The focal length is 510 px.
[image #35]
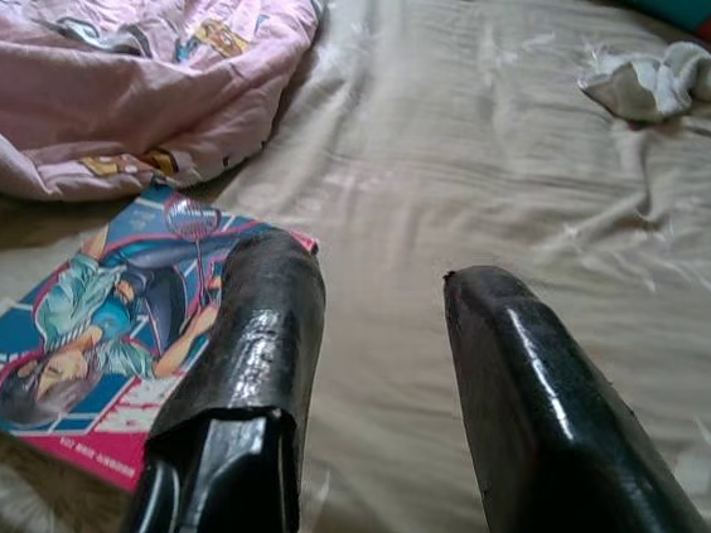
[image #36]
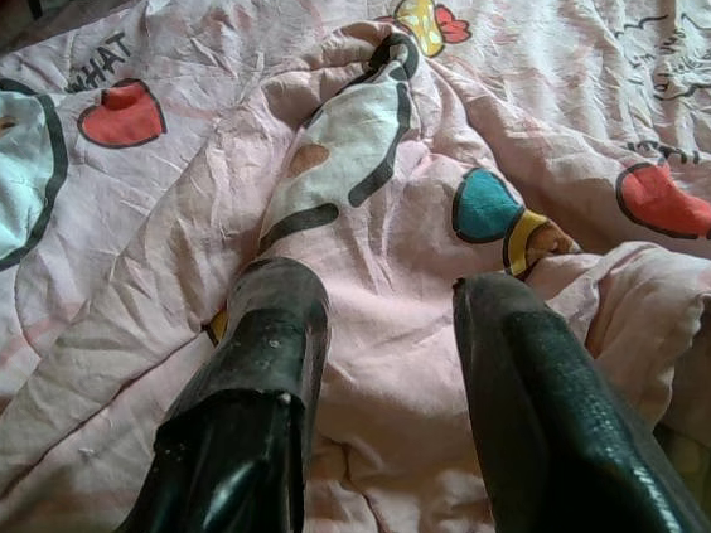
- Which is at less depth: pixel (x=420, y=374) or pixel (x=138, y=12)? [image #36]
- pixel (x=420, y=374)
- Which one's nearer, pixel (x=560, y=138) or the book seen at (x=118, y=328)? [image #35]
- the book seen at (x=118, y=328)
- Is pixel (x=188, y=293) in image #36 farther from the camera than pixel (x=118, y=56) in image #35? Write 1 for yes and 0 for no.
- 0
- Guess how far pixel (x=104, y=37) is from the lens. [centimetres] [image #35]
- roughly 49.5 centimeters
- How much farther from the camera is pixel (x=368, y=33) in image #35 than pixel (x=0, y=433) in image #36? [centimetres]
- 41.6 centimeters
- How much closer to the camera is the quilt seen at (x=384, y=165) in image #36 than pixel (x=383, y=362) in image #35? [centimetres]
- 5.2 centimeters
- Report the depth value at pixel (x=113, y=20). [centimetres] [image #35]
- roughly 58.0 centimeters
